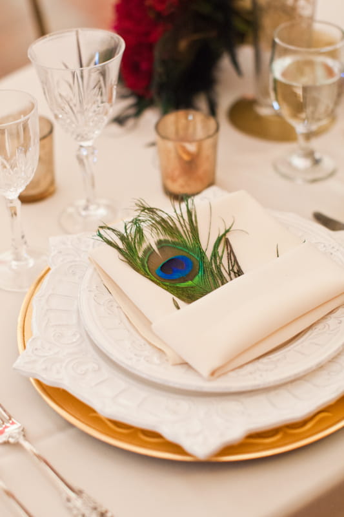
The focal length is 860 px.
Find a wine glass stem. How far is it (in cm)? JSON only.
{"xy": [88, 173], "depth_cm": 86.5}
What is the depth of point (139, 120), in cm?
103.4
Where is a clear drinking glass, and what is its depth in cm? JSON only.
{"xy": [82, 104], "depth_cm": 81.1}
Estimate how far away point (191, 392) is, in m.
0.641
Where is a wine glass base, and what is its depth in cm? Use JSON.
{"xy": [305, 172], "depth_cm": 93.0}
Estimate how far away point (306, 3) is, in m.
0.963
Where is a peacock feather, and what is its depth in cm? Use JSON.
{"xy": [174, 251], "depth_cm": 73.2}
